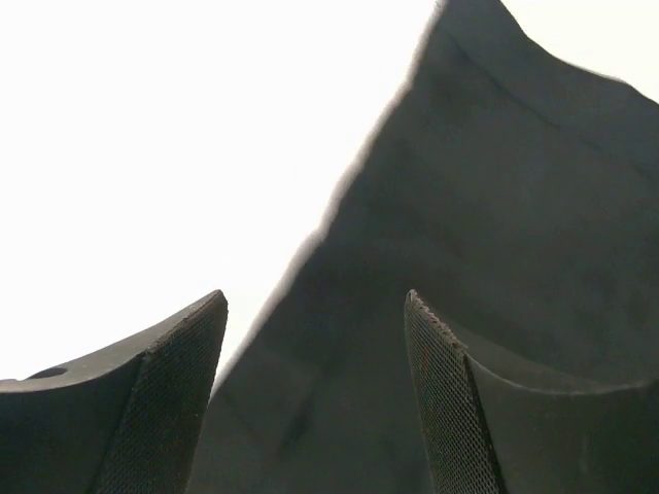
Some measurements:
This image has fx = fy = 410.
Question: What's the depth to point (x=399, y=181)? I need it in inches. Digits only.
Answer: 10.6

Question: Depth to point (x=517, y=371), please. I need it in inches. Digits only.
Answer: 3.0

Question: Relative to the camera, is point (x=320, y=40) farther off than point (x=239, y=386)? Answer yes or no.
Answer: no

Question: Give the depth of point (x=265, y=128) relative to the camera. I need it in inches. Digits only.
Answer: 9.8

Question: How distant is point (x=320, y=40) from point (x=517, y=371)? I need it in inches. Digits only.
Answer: 8.9

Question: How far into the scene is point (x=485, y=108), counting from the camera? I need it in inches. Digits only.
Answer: 10.5

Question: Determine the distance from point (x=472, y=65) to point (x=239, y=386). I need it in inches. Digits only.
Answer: 10.5

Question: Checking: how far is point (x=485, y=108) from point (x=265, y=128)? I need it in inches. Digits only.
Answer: 5.7

